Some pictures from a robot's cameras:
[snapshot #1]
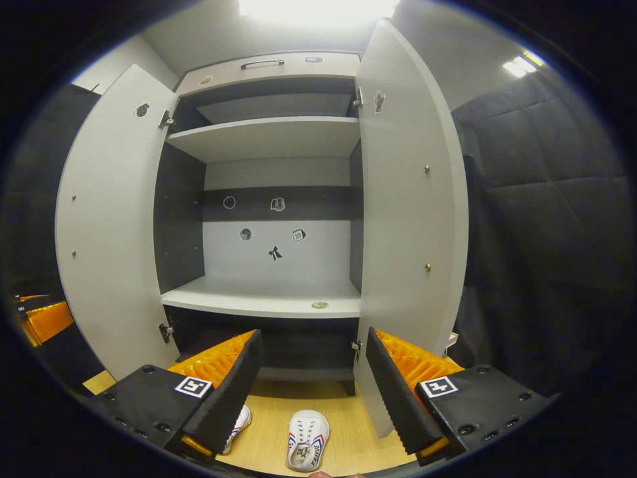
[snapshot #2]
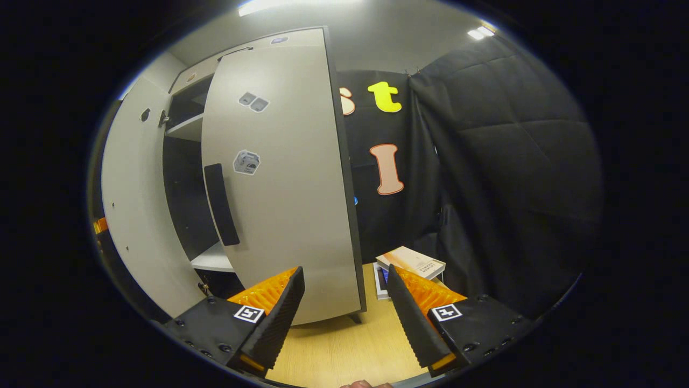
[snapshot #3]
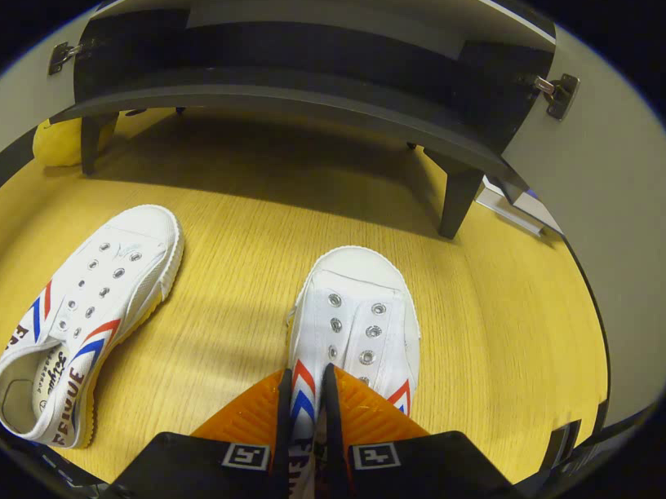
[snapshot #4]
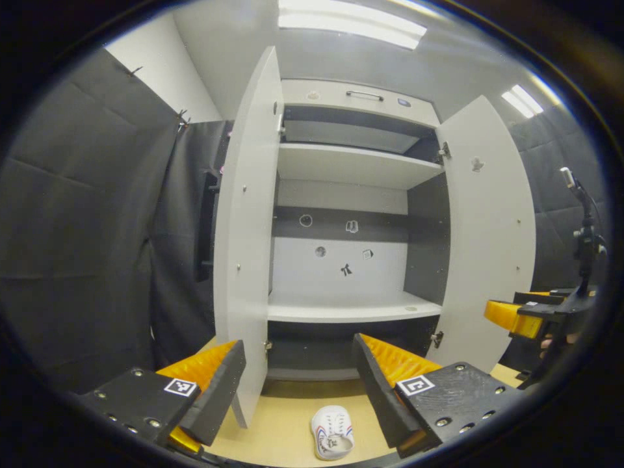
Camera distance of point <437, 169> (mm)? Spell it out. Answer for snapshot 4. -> Four hundred ninety-three millimetres
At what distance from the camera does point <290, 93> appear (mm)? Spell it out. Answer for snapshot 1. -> Four hundred fifty-four millimetres
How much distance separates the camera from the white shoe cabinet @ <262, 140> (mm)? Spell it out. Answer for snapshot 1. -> Four hundred eighty-four millimetres
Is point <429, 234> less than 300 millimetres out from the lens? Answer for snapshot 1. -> Yes
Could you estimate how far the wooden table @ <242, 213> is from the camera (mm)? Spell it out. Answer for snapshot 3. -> Two hundred twenty-two millimetres
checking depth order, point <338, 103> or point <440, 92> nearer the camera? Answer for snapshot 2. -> Point <338, 103>
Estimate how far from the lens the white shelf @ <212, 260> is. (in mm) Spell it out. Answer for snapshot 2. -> Three hundred sixty-one millimetres
